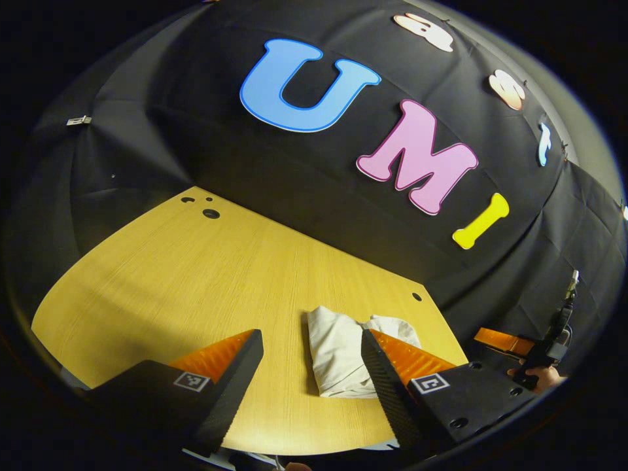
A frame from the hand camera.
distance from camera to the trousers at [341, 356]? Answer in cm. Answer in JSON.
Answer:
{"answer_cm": 31.6}
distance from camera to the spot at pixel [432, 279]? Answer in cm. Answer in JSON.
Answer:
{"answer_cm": 85.6}
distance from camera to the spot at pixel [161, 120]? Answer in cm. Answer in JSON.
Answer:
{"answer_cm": 41.6}
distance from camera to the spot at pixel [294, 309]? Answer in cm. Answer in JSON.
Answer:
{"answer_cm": 42.1}
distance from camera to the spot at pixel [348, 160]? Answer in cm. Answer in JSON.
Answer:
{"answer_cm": 55.4}
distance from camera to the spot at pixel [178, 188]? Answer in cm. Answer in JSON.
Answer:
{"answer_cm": 58.2}
